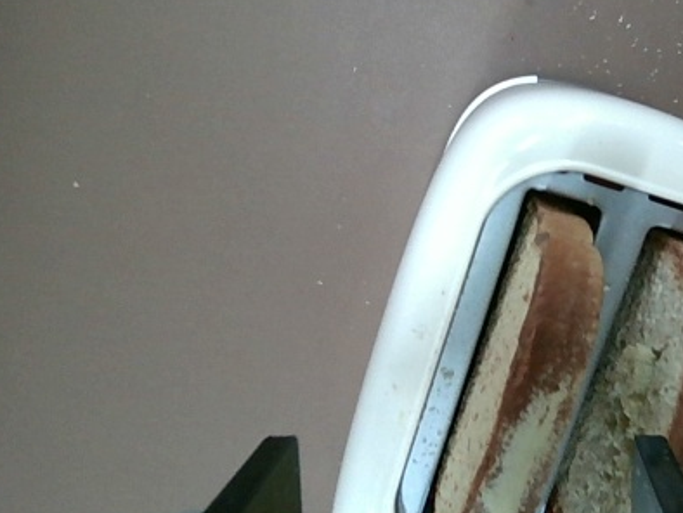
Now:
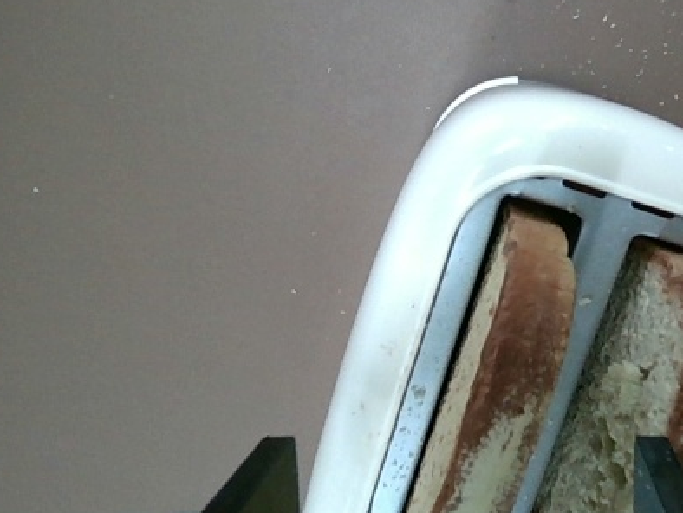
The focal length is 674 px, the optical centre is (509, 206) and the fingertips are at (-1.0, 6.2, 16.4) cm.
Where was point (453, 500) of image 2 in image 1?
[493, 469]
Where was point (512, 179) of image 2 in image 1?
[536, 173]
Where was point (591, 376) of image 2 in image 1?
[608, 360]
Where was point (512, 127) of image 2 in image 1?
[535, 125]
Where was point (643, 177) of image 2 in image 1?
[659, 172]
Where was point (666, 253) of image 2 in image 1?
[678, 243]
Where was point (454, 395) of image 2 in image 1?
[488, 376]
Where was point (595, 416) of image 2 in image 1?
[611, 397]
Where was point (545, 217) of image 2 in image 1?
[568, 209]
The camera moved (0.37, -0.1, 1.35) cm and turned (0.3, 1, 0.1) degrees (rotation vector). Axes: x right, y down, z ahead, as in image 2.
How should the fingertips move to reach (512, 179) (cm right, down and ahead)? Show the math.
Match in image 1: (536, 173)
Lens distortion: small, but the parallax is too slight for a reliable depth
Depth ≈ 19.3 cm
Right of the camera = (x - centre x) × depth / focal length = (512 - 509) × 19.3 / 674 = 0.1 cm
Down from the camera = (y - centre y) × depth / focal length = (179 - 206) × 19.3 / 674 = -0.8 cm
Offset = (right, down, depth) - fingertips = (0.1, -0.8, 19.3) - (-1.0, 6.2, 16.4) = (1.1, -7.0, 2.9) cm
If I closed now, would that point be between the fingertips? no
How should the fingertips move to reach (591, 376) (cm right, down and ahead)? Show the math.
Match in image 1: (608, 360)
Lens distortion: small
With the camera's turn undone = (608, 360) rotated by (-0.3, -1, -0.1) degrees = (596, 363)
Shift in y = 363 - 376 = -13 px
Pixels from centre = 363 - 206 = 157 px
Depth = (focal length × move down - pixels from centre × move ahead) / shift = (674 × (-0.1) - 157 × 1.35) / (-13) = (-67.4 - 211.95) / (-13) = -279.35 / (-13) = 21.5 cm
Right of the camera = (x - centre x) × depth / focal length = (591 - 509) × 21.5 / 674 = 2.6 cm
Down from the camera = (y - centre y) × depth / focal length = (376 - 206) × 21.5 / 674 = 5.4 cm
Offset = (right, down, depth) - fingertips = (2.6, 5.4, 21.5) - (-1.0, 6.2, 16.4) = (3.6, -0.8, 5.1) cm
If I closed now, would that point be between the fingertips? no
